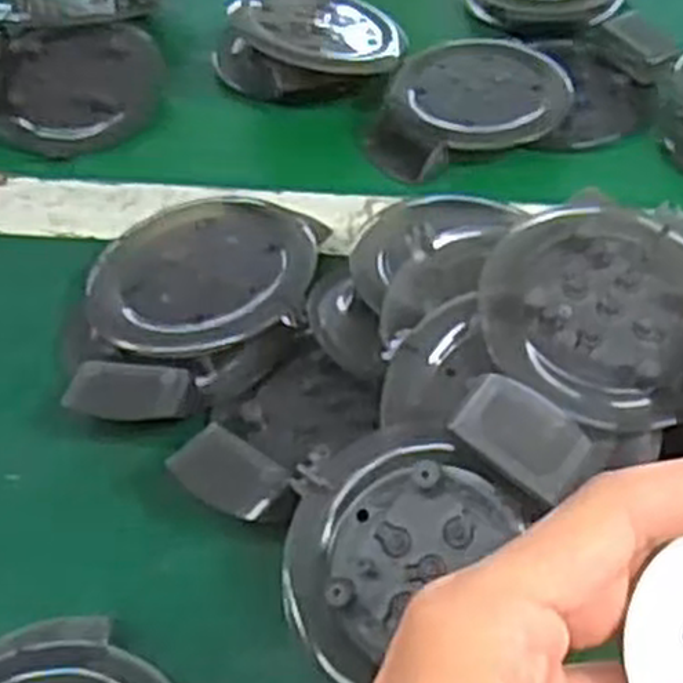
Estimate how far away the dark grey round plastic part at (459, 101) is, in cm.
52.5
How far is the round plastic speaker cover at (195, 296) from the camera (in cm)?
42.0
